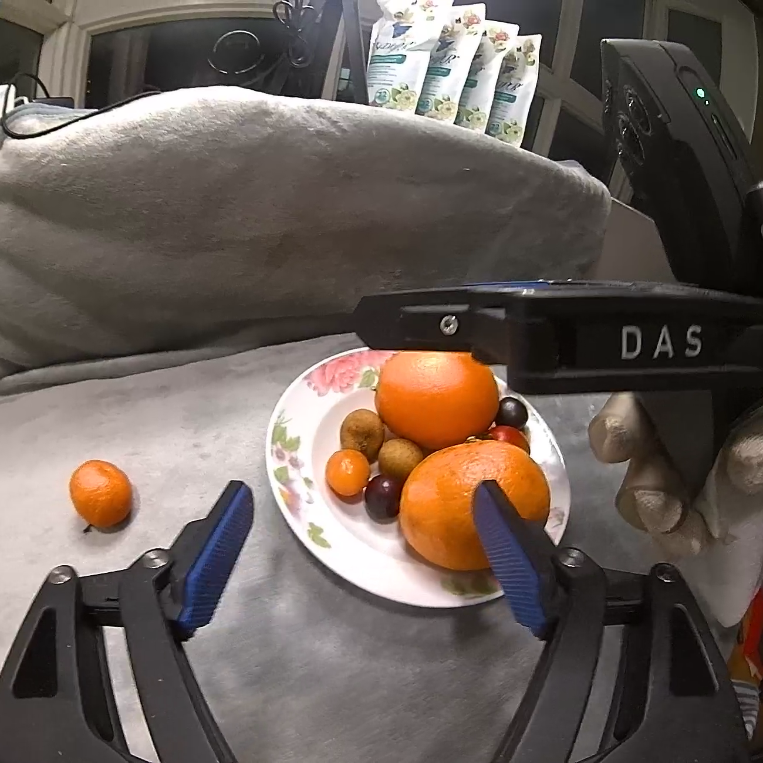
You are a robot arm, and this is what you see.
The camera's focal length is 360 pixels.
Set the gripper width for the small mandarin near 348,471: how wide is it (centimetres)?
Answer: 2.4 centimetres or so.
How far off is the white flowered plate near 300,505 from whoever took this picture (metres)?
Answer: Close to 0.162 metres.
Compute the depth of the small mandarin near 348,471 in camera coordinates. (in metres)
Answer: 0.185 metres or so.
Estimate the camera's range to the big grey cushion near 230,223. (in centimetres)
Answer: 20.3 centimetres from the camera.
